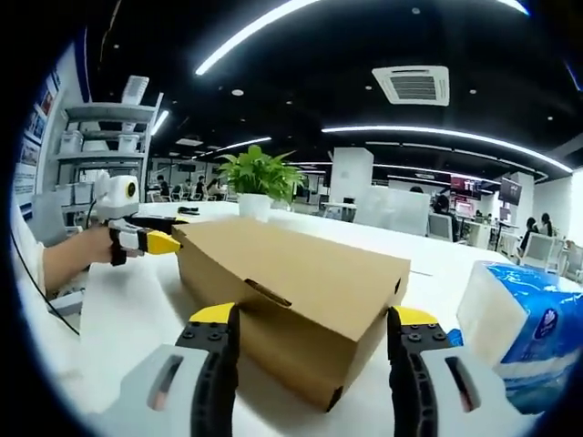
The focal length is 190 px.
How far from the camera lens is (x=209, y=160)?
16.673 ft

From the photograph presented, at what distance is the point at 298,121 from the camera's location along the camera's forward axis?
3.967 m

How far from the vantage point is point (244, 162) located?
2.434 ft

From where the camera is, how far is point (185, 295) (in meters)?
0.221

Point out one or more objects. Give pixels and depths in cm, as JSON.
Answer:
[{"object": "lid", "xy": [301, 264], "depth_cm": 15.0}]

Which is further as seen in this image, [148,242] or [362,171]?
[362,171]

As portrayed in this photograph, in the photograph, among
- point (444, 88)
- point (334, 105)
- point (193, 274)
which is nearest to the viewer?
point (193, 274)

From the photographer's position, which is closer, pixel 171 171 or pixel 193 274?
pixel 193 274

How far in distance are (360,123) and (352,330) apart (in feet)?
14.023

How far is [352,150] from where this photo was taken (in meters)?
5.487

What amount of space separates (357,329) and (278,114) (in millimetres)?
4316

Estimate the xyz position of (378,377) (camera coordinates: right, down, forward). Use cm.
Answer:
(6.6, 14.5, 12.5)

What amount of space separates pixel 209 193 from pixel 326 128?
3.483 meters

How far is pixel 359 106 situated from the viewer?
9.504 ft

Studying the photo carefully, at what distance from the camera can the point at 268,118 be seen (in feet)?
12.722

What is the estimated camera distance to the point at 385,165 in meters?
5.267

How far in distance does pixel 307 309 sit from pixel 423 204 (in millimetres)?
1129

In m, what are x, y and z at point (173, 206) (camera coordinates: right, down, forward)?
(-0.960, -0.112, 1.132)
